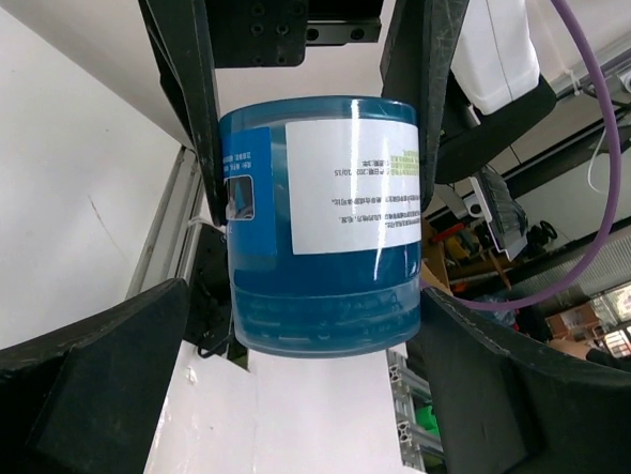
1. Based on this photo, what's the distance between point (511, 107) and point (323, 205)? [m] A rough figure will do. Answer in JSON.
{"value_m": 0.32}
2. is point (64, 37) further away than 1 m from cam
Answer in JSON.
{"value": false}
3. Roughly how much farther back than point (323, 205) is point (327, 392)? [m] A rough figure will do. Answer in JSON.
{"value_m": 0.58}
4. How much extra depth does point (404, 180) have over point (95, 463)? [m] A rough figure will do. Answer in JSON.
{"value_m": 0.03}
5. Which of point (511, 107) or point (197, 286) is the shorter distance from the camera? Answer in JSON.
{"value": "point (511, 107)"}
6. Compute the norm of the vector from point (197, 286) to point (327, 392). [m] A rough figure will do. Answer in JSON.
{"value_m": 0.29}
